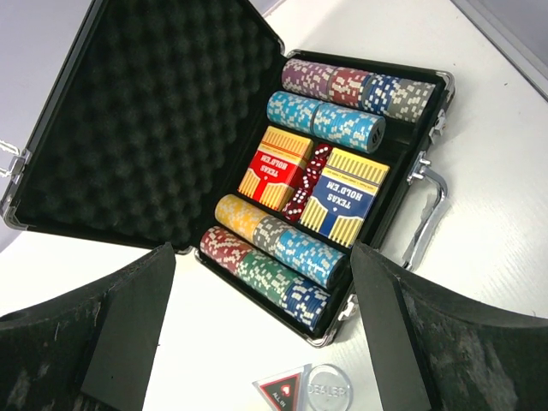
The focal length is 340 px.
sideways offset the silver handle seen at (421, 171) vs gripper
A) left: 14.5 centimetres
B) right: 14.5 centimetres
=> B) right: 14.5 centimetres
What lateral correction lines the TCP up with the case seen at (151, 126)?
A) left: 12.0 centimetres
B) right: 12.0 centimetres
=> A) left: 12.0 centimetres
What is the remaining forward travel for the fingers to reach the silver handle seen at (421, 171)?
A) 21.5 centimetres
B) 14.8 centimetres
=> B) 14.8 centimetres
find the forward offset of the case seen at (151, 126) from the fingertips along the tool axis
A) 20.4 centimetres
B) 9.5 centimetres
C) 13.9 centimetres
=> A) 20.4 centimetres
